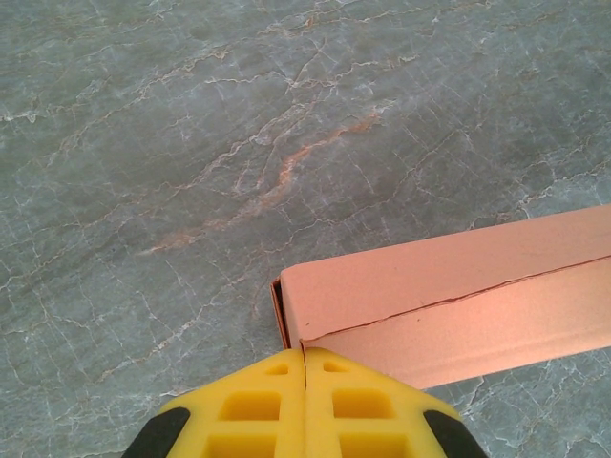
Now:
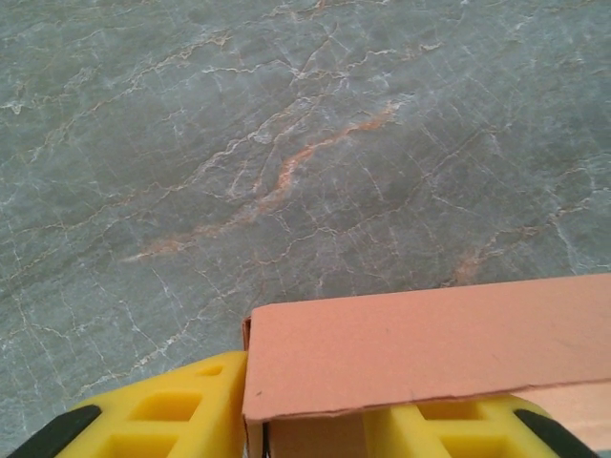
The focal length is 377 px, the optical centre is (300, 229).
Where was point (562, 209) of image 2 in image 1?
[529, 196]
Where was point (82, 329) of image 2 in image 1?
[101, 319]
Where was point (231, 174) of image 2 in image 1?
[236, 173]
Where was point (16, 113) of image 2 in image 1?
[31, 121]
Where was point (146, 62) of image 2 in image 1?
[153, 74]
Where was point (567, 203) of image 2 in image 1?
[533, 191]
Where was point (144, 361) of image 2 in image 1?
[161, 346]
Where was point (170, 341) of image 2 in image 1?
[185, 326]
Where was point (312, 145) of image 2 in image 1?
[308, 146]
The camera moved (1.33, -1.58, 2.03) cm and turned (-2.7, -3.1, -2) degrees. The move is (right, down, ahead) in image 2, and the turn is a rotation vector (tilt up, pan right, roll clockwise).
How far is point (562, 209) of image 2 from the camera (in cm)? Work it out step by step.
Same point in image 1: (529, 196)
Lens distortion: small
Corrected for the turn = (529, 196) rotated by (2.7, 3.1, 2) degrees = (561, 185)
Shift in y = 185 - 209 = -24 px
Pixels from centre = 185 - 229 = -44 px
Depth = (focal length * move down - pixels from centre * move ahead) / shift = (377 * (-1.58) - (-44) * 2.03) / (-24) = (-595.66 - (-89.32)) / (-24) = -506.34 / (-24) = 21.1 cm
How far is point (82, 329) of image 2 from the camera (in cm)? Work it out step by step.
Same point in image 1: (101, 319)
Lens distortion: small
Corrected for the turn = (101, 319) rotated by (2.7, 3.1, 2) degrees = (126, 292)
Shift in x = 126 - 82 = 44 px
Pixels from centre = 126 - 300 = -174 px
Depth = (focal length * move right - pixels from centre * move ahead) / shift = (377 * 1.33 - (-174) * 2.03) / 44 = (501.41 - (-353.22)) / 44 = 854.63 / 44 = 19.4 cm
